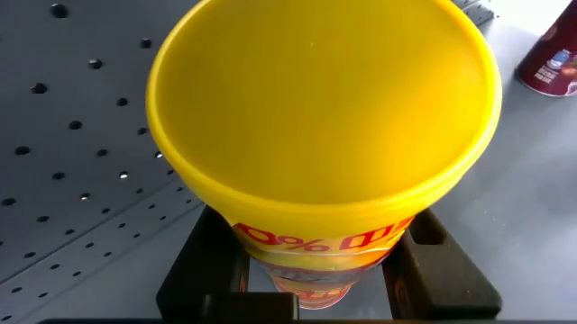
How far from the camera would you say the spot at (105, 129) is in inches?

7.8 inches

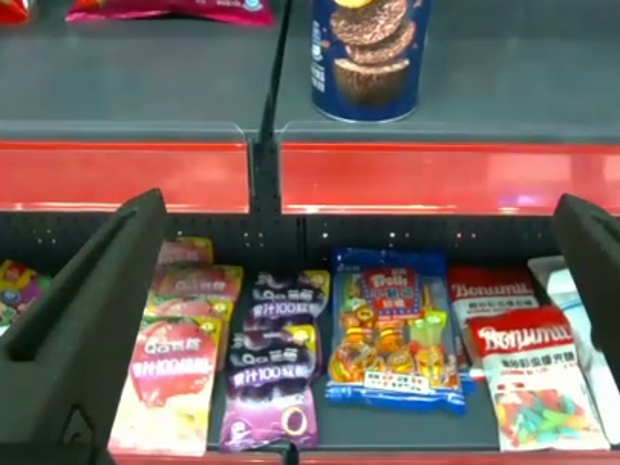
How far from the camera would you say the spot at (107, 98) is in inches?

12.1 inches

